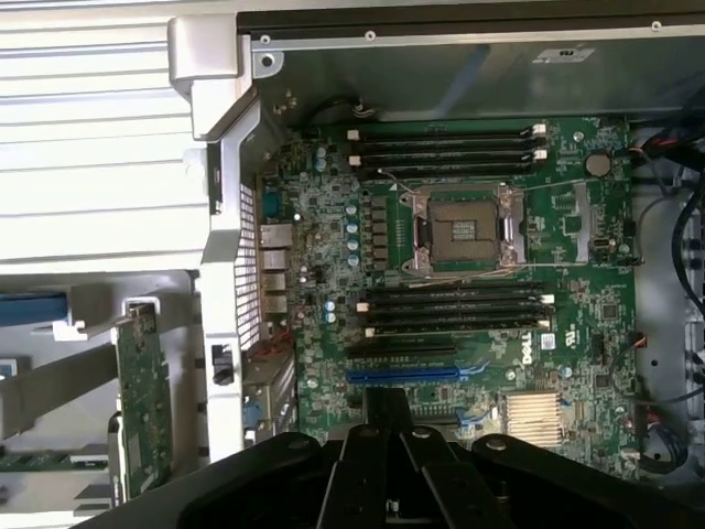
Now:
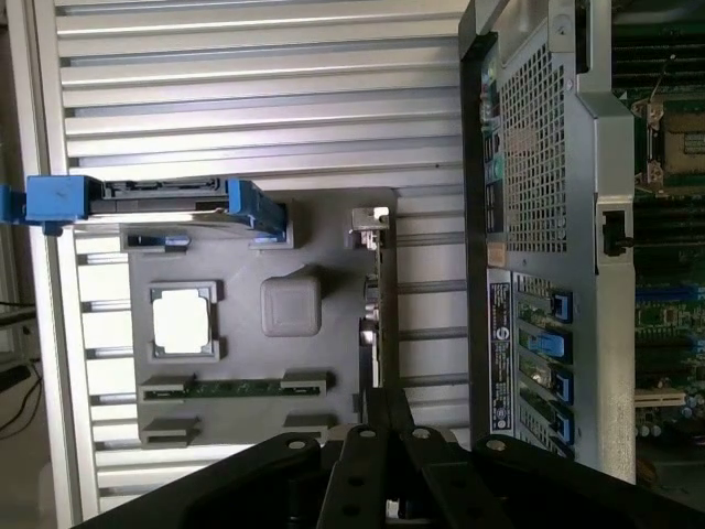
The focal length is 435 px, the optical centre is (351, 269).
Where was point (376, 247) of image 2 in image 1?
[116, 343]
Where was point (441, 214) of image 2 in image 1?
hidden
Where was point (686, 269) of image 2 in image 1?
[458, 350]
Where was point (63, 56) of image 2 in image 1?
out of view
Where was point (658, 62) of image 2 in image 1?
[425, 156]
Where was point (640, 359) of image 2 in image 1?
hidden
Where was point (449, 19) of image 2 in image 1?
hidden
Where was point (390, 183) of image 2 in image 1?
[187, 265]
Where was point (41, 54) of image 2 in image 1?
out of view
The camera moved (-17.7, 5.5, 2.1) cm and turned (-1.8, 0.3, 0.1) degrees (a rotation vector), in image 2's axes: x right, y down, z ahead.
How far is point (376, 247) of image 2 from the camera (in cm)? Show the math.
Match in image 1: (116, 343)
Lens distortion: small
Without the rotation = (116, 343) rotated by (1.8, -0.3, -0.1) degrees = (114, 330)
Parallax in x = 114 − 376 = -262 px
Pixels from centre = 114 − 351 = -237 px
Depth = (focal length × move right − pixels from centre × move ahead) ÷ parallax = (435 × (-17.7) − (-237) × 2.1) ÷ (-262) = (-7699.5 − (-497.7)) ÷ (-262) = -7201.8 ÷ (-262) = 27.5 cm
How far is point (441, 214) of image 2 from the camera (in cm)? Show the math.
Match in image 1: hidden, so can't triangulate
Depth ≈ 35.6 cm
